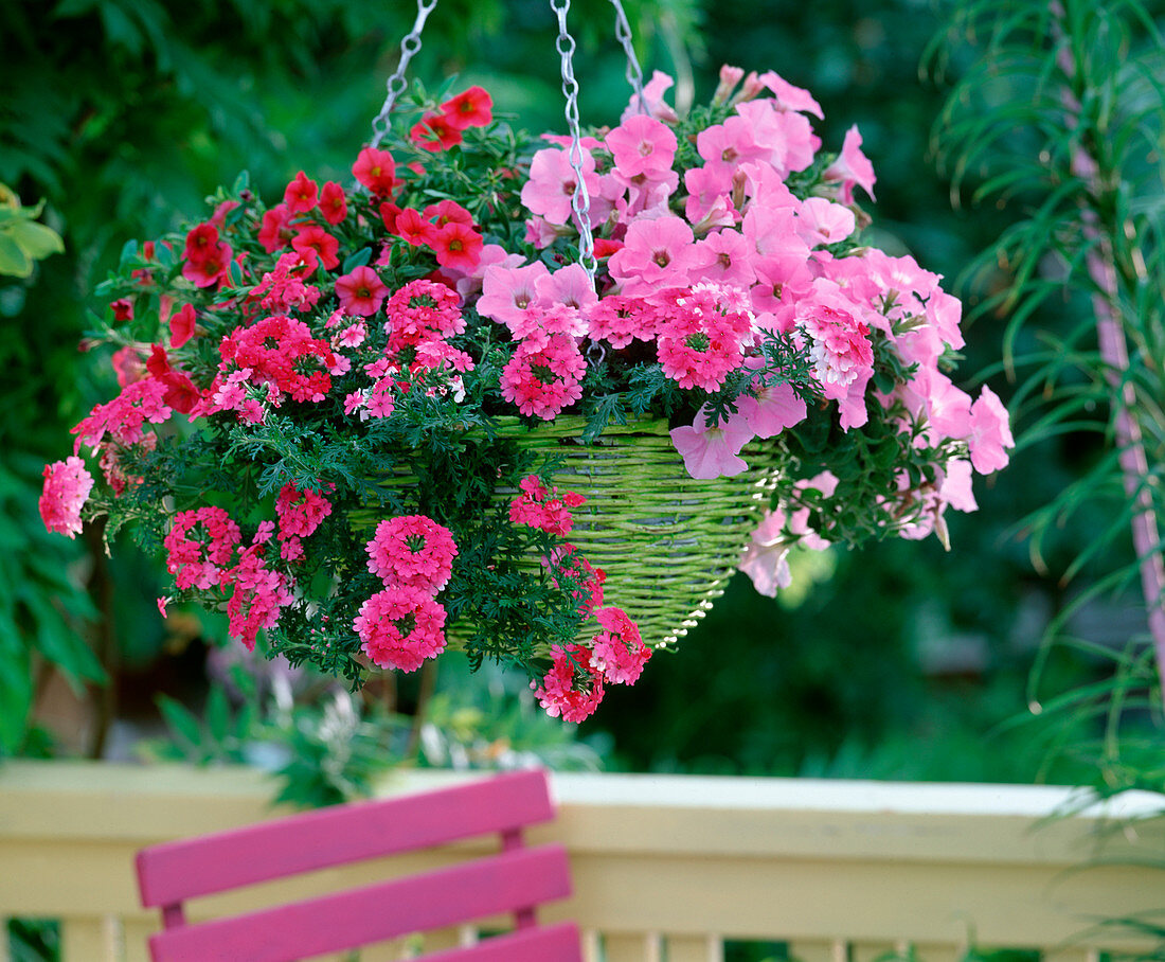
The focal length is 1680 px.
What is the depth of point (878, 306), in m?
1.144
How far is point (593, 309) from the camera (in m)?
1.061
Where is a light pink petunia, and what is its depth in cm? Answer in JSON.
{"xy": [712, 447], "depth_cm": 106.8}
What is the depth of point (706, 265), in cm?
111.6
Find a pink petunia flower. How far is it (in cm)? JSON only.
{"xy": [989, 432], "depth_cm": 116.6}
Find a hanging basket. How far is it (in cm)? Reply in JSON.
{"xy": [652, 517], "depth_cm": 111.1}
